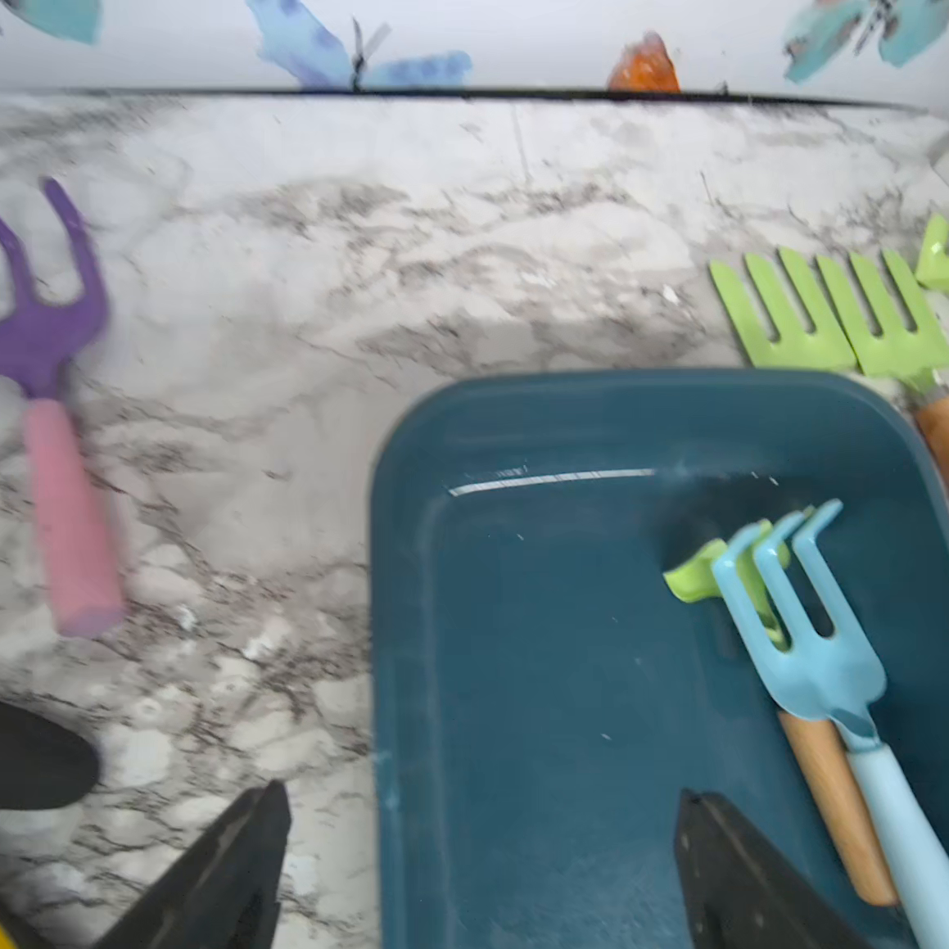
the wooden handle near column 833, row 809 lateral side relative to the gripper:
Right.
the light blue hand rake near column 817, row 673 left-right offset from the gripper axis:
Right by 15.7 cm.
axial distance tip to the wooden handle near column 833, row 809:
10.1 cm.
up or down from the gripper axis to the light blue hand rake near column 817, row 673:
Down.
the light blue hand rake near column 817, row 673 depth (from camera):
25.6 cm.
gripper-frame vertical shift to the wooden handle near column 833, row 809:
Down by 14.2 cm.
